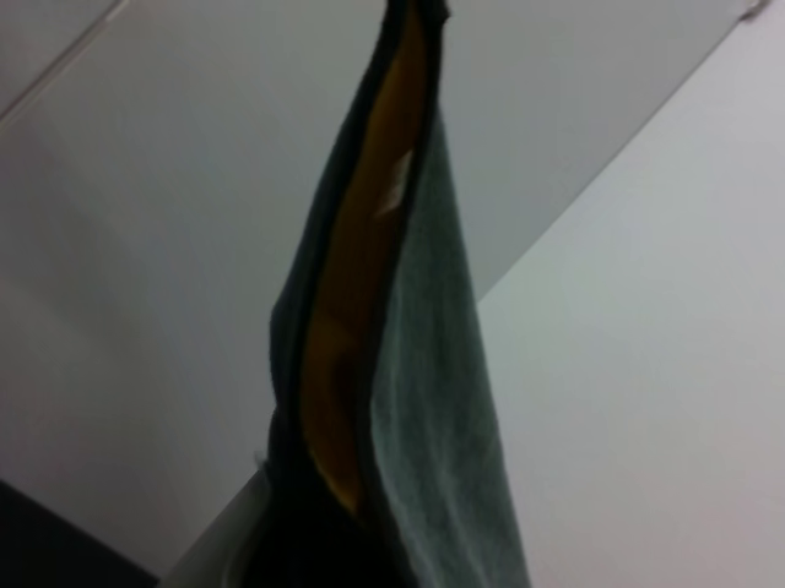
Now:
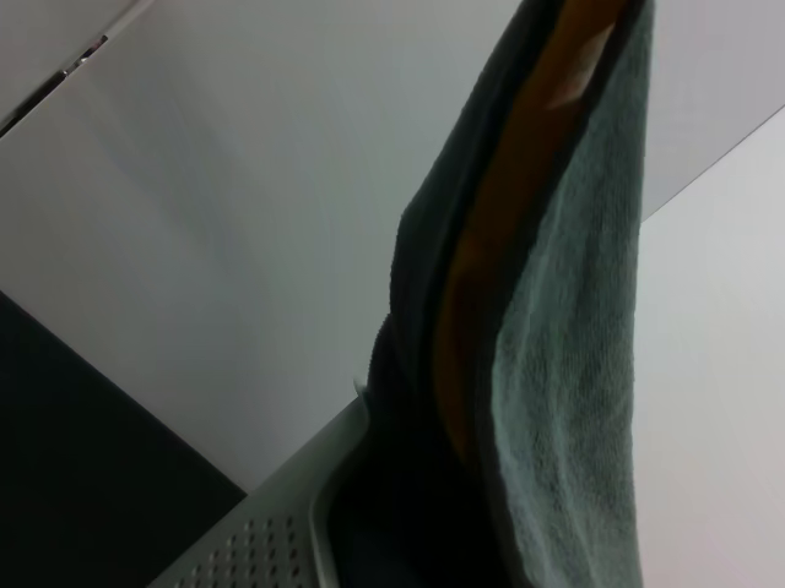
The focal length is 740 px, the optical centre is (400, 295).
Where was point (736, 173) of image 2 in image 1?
[579, 223]
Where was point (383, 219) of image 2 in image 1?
[269, 295]
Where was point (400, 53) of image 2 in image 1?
[268, 142]
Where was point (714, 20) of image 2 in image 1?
[542, 93]
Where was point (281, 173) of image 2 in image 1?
[164, 262]
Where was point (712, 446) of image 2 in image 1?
[586, 469]
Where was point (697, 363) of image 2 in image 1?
[565, 395]
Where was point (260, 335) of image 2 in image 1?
[158, 421]
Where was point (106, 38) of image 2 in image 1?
out of view
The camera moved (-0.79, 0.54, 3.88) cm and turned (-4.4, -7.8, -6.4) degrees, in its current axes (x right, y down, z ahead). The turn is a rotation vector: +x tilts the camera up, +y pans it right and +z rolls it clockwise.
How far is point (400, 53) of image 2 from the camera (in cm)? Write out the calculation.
Same point in image 1: (268, 142)
Lens distortion: small
Corrected for the turn = (268, 142) rotated by (4.4, 7.8, 6.4) degrees = (389, 76)
Disparity in y = 76 - 53 = 23 px
Pixels from centre = 76 - 295 = -219 px
Depth = (focal length * move down - pixels from centre * move ahead) / disparity = (740 * 0.54 - (-219) * 3.88) / 23 = (399.6 - (-849.72)) / 23 = 1249.32 / 23 = 54.3 cm
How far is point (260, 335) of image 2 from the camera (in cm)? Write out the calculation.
Same point in image 1: (158, 421)
Lens distortion: small
Corrected for the turn = (158, 421) rotated by (4.4, 7.8, 6.4) degrees = (258, 339)
Disparity in y = 339 - 335 = 4 px, too small to triangulate
Estimated depth ≈ 60.4 cm
